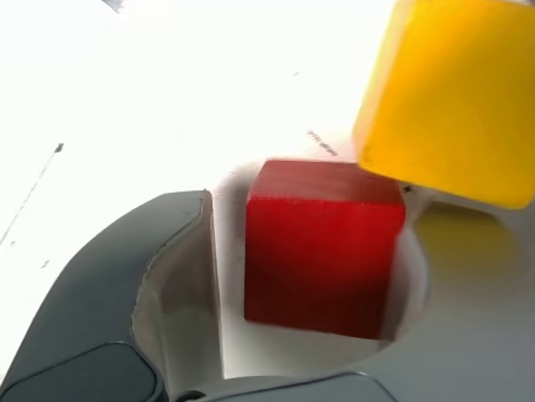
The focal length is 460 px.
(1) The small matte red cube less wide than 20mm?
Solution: nope
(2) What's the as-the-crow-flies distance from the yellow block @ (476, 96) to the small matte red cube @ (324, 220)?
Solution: 43mm
